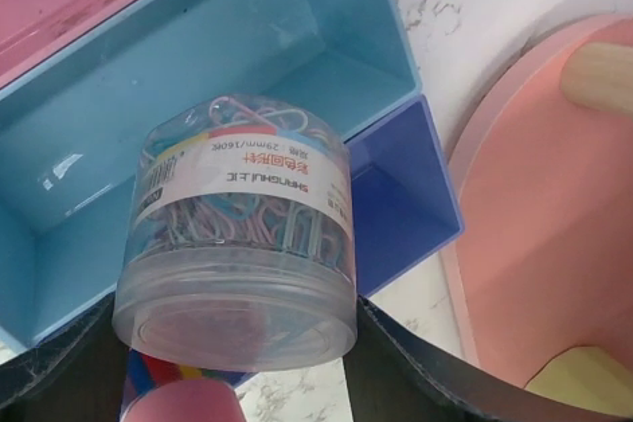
### Figure out whether the light blue bin at <7, 206> lies left or right of the hand.
[A] left
[B] right
[A]

### Quick check: fingertips to the light blue bin at <7, 206>, along the approach axis, how far?
[A] 281 millimeters
[B] 143 millimeters
[C] 73 millimeters
[C]

